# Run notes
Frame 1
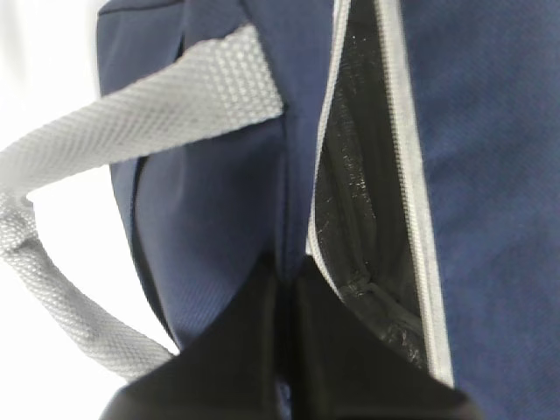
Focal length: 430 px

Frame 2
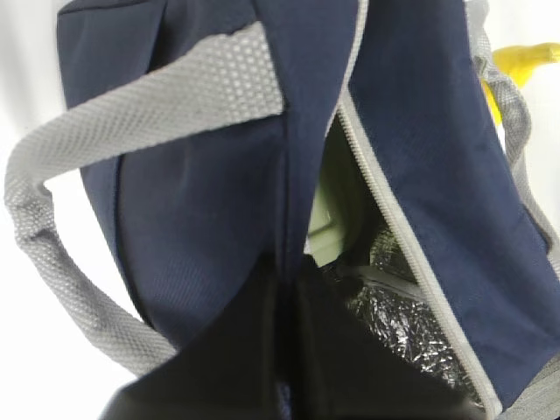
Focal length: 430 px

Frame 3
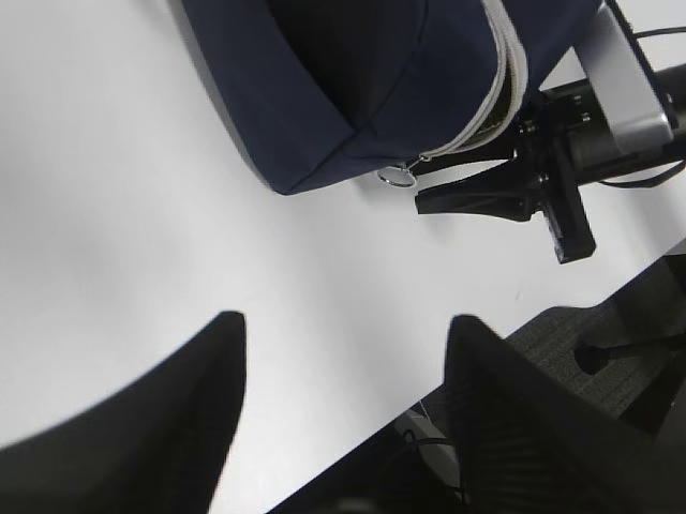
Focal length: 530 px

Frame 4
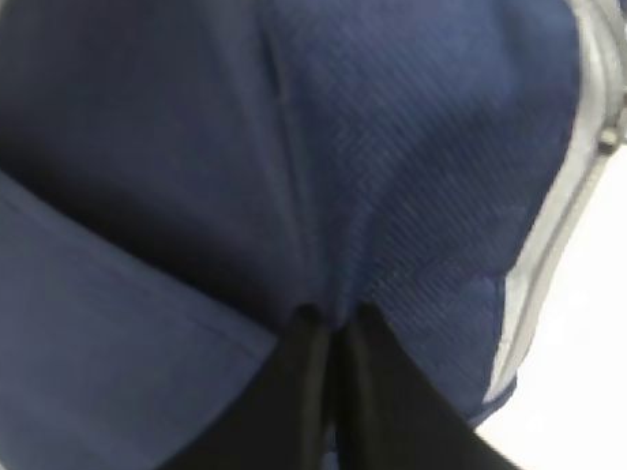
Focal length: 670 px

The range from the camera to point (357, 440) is 87 millimeters.
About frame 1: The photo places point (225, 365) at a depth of 66 millimeters.
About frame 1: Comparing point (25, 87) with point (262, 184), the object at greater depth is point (25, 87).
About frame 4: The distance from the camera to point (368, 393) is 88 millimeters.
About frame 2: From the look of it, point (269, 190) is 109 millimeters from the camera.
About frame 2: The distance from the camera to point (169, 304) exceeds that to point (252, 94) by 52 millimeters.
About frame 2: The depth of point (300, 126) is 99 millimeters.
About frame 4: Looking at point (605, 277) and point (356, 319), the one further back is point (605, 277).
